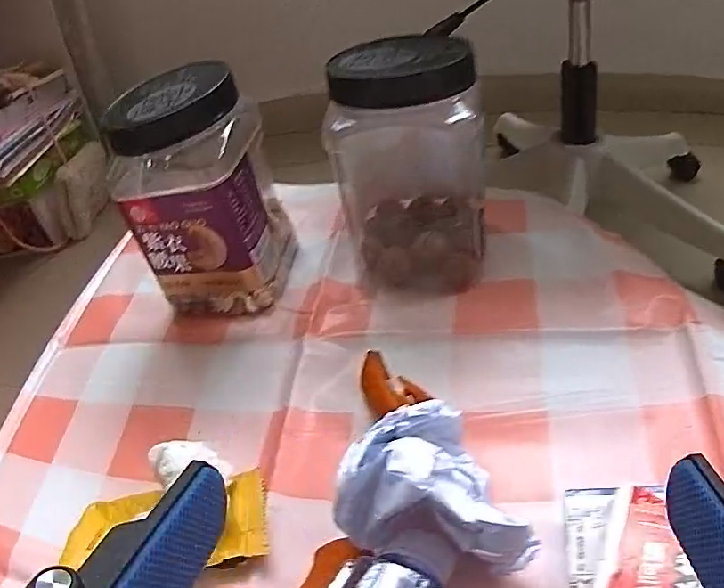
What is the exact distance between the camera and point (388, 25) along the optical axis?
3.515 feet

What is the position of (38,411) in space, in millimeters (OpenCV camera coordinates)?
(-261, 88, 376)

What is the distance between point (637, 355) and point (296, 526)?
22.1cm

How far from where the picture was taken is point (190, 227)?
34.9 centimetres

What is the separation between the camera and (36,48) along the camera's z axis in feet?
3.464

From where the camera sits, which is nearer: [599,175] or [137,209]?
[137,209]

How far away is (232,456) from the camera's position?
1.023ft

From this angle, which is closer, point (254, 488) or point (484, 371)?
point (254, 488)

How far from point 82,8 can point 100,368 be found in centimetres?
101.1

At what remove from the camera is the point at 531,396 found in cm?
30.0

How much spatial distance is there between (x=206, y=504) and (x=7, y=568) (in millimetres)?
300

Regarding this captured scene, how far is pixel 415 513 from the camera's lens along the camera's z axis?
0.690ft

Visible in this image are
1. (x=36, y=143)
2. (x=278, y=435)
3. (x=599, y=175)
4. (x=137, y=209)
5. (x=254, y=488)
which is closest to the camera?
(x=254, y=488)

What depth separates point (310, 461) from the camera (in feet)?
0.977

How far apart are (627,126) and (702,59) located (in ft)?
0.863

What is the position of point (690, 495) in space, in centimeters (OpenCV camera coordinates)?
(6.3, 4.0, 8.8)

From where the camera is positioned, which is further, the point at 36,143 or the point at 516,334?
the point at 36,143

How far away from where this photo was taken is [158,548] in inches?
3.33

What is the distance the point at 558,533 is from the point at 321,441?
0.459ft

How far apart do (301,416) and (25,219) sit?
43.21 inches

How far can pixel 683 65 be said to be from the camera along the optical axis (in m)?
1.004

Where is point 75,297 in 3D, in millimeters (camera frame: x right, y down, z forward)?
(-567, 1, 976)

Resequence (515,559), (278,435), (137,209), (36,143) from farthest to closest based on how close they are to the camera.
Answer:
(36,143)
(137,209)
(278,435)
(515,559)
